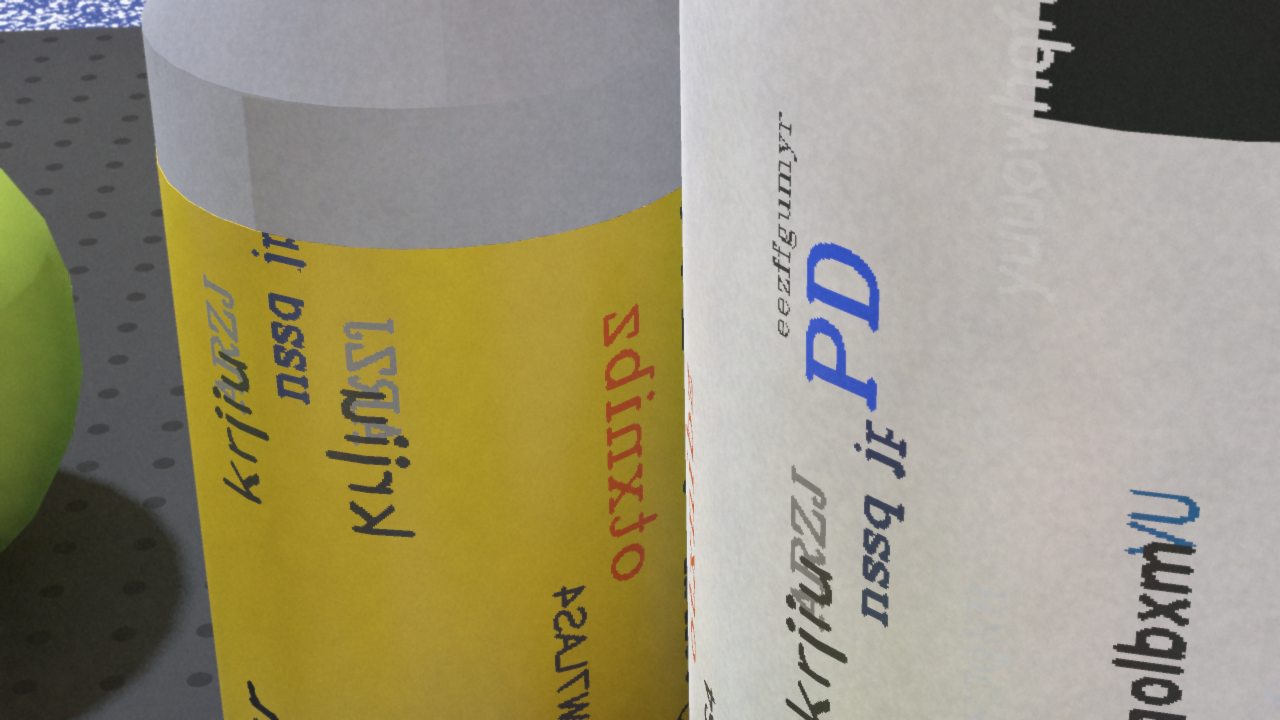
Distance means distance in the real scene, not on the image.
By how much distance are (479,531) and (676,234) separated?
38 millimetres

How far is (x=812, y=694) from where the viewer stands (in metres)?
0.205

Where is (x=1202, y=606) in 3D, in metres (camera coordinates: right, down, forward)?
(0.040, 0.018, 0.182)

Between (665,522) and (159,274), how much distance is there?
0.202m

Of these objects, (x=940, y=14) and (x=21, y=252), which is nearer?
(x=940, y=14)

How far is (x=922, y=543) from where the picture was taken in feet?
0.621

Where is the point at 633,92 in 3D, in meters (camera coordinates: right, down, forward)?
(-0.001, -0.027, 0.258)

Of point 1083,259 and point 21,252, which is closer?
point 1083,259

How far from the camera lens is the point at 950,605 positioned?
19.0 centimetres

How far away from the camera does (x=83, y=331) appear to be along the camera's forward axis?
1.456 ft

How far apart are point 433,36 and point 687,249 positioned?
0.167 feet

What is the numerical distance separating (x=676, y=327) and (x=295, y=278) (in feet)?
0.138

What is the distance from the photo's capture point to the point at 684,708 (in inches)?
11.82

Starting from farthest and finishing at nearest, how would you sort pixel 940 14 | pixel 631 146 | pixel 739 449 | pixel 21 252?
pixel 21 252 → pixel 631 146 → pixel 739 449 → pixel 940 14

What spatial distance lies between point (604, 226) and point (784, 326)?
7.2cm

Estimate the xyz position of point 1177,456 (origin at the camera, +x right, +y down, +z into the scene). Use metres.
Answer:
(0.037, 0.007, 0.177)

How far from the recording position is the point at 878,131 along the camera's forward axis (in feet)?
0.581

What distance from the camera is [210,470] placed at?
287 millimetres

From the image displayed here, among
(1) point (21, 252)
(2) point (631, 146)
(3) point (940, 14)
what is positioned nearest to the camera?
(3) point (940, 14)

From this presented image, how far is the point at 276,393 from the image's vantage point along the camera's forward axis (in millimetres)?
270

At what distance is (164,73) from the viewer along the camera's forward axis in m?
0.265

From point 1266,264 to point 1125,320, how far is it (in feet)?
0.033
